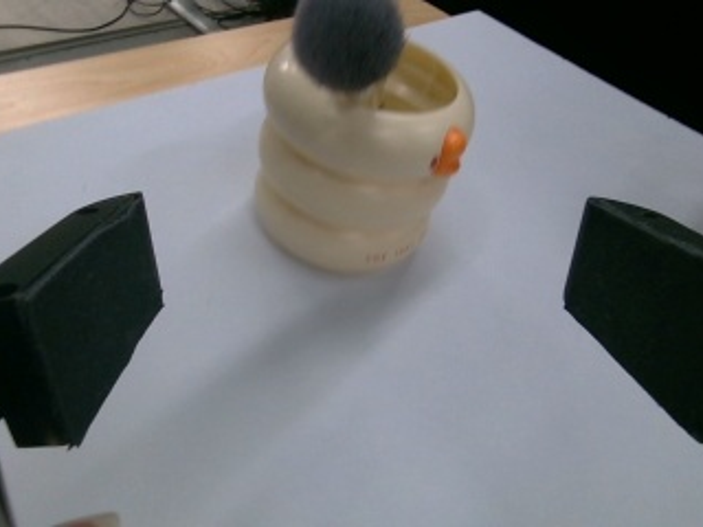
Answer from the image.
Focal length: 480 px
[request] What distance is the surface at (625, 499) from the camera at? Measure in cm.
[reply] 22 centimetres from the camera.
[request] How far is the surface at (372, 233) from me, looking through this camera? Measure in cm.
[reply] Estimated at 24 centimetres.
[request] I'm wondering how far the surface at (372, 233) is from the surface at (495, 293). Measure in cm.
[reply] Around 9 centimetres, point to point.
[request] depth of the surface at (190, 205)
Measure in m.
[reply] It's roughly 0.28 metres from the lens.
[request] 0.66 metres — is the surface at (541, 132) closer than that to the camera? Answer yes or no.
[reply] Yes
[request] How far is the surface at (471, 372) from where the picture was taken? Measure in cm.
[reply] 24 centimetres, roughly.
